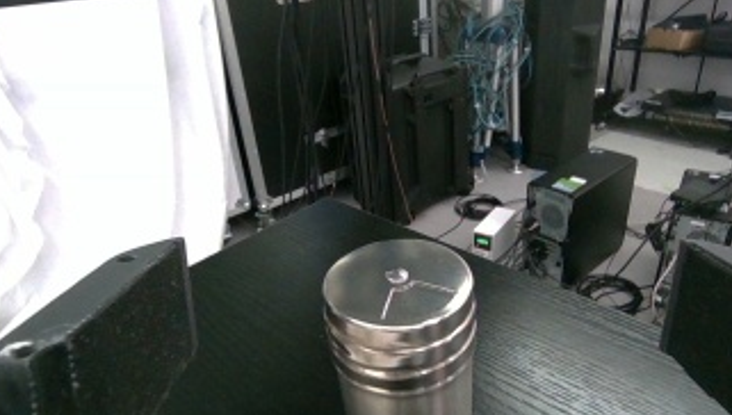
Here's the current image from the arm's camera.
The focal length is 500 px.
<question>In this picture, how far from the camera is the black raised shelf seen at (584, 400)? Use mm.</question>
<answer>about 185 mm</answer>
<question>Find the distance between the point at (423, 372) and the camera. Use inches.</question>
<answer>about 4.9 in</answer>
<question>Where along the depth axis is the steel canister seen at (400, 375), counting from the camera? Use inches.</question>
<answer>about 4.9 in</answer>
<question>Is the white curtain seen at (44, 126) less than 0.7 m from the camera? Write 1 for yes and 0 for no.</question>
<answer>0</answer>
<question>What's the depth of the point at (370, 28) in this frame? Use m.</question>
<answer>about 1.255 m</answer>
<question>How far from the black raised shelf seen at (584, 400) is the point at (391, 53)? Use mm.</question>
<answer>about 2154 mm</answer>
